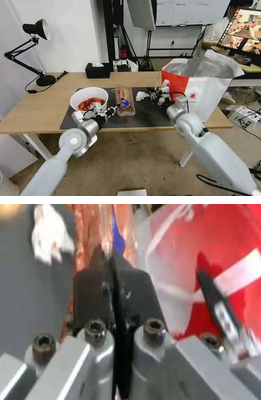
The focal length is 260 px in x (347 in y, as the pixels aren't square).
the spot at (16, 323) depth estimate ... 27.6cm
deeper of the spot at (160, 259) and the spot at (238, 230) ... the spot at (160, 259)
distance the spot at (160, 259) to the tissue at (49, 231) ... 17.5cm
